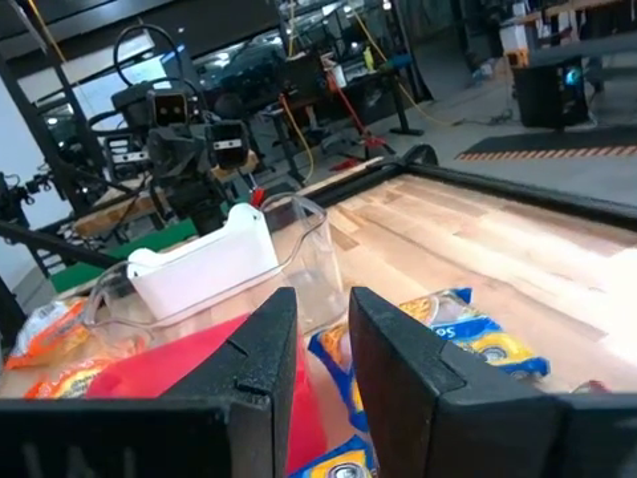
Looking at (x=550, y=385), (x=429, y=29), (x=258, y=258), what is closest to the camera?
(x=550, y=385)

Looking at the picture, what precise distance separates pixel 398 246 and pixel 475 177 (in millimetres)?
184

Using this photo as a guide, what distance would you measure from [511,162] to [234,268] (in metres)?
2.995

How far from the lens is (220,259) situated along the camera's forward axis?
55.2 centimetres

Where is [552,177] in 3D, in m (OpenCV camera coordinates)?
(1.398, -0.370, 2.683)

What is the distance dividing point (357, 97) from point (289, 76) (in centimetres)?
96.2

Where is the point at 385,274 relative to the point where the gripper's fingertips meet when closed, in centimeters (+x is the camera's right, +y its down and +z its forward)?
(7.1, 2.1, 38.7)

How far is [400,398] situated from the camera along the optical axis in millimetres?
73

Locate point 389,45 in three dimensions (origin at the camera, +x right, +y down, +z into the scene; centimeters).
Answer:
(80.7, -221.7, 502.9)

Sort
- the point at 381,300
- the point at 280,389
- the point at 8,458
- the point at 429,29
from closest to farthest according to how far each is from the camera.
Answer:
1. the point at 8,458
2. the point at 280,389
3. the point at 381,300
4. the point at 429,29

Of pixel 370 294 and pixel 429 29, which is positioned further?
pixel 429 29

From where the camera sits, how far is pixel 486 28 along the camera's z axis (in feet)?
18.180

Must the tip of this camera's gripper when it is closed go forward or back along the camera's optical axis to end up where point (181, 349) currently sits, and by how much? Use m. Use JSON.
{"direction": "forward", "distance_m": 0.263}

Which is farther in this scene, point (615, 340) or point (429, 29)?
point (429, 29)

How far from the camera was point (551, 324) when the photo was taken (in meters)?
0.343

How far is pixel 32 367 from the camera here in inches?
22.12

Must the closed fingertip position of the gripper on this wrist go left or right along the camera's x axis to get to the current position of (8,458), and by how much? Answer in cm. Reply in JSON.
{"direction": "left", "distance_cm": 2.9}

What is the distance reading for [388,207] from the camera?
2.244ft

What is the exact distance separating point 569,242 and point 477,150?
3438 mm

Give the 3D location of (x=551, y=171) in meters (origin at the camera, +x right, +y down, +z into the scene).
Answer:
(1.426, -0.412, 2.752)

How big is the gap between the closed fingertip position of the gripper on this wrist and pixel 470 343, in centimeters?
23.9

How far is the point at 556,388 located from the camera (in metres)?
0.288

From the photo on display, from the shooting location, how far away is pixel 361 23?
15.459 ft

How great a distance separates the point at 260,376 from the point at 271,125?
4.846 metres

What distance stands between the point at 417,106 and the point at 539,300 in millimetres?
5621

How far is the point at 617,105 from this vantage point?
3419 mm

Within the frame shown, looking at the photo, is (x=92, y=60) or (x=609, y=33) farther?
(x=92, y=60)
